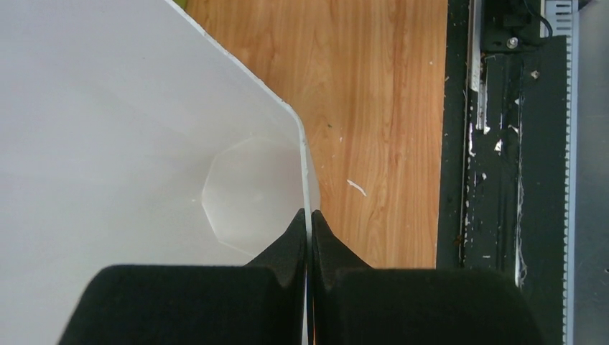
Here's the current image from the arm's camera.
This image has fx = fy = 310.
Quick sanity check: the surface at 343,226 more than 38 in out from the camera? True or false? False.
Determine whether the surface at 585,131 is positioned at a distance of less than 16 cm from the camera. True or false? False.
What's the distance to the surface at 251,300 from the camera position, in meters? 0.033 m.
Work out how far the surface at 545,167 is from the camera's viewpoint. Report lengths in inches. 15.5 in.
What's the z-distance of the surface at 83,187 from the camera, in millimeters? 216 mm.
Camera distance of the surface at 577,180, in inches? 15.2 in.
